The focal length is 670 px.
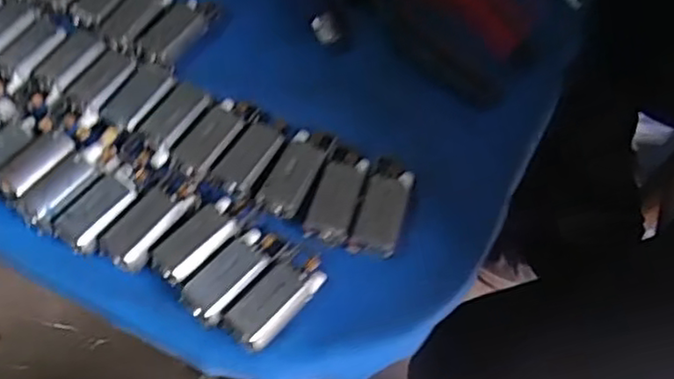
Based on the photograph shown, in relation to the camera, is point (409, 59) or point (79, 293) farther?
point (409, 59)

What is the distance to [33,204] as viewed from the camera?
0.899 ft

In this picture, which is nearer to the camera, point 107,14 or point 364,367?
point 364,367

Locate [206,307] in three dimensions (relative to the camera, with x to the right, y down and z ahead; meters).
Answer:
(-0.052, 0.047, 0.260)

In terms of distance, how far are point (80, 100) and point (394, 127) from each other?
14.7 cm

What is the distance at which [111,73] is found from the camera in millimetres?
312

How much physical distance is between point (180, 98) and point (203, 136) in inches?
0.94

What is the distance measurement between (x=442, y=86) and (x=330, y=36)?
0.06 metres

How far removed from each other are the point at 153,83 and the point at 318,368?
153 mm

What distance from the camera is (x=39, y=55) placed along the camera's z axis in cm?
31.5

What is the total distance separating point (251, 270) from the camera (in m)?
0.27

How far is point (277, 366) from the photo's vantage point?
0.855ft

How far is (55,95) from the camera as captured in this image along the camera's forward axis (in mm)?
307

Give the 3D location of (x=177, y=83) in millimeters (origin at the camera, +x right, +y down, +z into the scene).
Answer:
(-75, -50, 313)

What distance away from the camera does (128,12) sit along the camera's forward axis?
1.087 ft

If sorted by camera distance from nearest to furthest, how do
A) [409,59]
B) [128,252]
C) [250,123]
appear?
[128,252]
[250,123]
[409,59]

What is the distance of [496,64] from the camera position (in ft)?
1.11

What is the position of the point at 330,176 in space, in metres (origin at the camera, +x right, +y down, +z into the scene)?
(-0.003, -0.006, 0.293)

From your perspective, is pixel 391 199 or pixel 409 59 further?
pixel 409 59

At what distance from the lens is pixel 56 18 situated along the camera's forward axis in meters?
0.33

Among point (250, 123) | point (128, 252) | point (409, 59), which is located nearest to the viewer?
point (128, 252)

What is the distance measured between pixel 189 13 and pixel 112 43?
1.62 inches

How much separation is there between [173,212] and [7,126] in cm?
9.1
